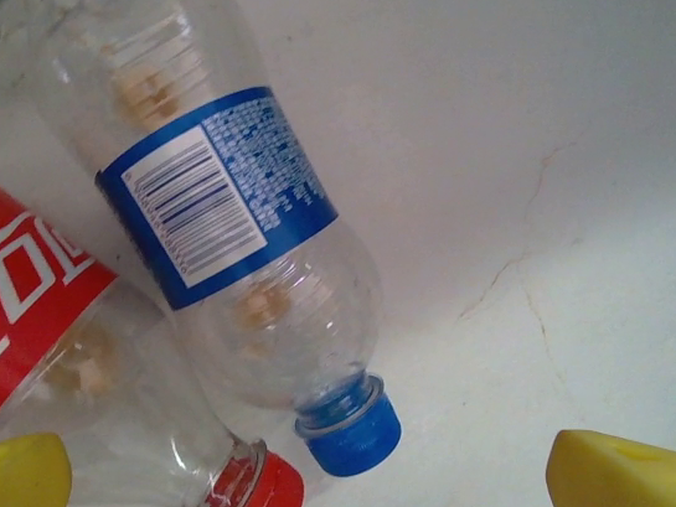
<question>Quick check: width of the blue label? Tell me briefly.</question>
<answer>2.0 inches</answer>
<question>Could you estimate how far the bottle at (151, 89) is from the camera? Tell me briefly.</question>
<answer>4.6 inches from the camera.</answer>
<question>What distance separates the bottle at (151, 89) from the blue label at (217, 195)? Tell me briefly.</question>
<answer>Roughly 1.2 inches.</answer>
